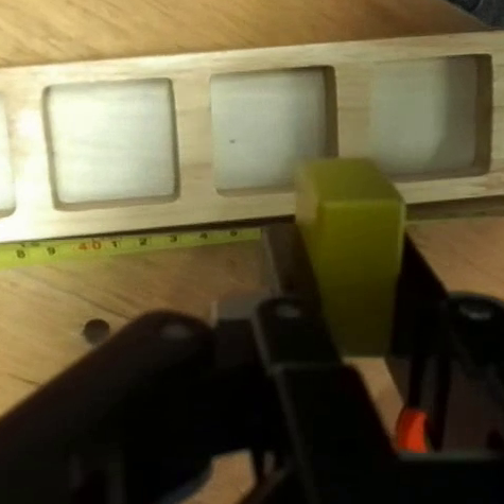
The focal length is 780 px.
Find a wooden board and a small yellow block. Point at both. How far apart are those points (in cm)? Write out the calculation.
Wooden board: at (144, 142), depth: about 24.3 cm
Small yellow block: at (351, 206), depth: about 14.6 cm
Offset in the image plane: about 4.8 cm
Depth offset = 24.3 - 14.6 = 9.7 cm
Total distance = sqrt(offset in the image plane^2 + depth offset^2) = sqrt(4.8^2 + 9.7^2) = 10.8 cm
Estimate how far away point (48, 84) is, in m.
0.232
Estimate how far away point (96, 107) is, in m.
0.239
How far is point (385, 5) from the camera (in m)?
0.245
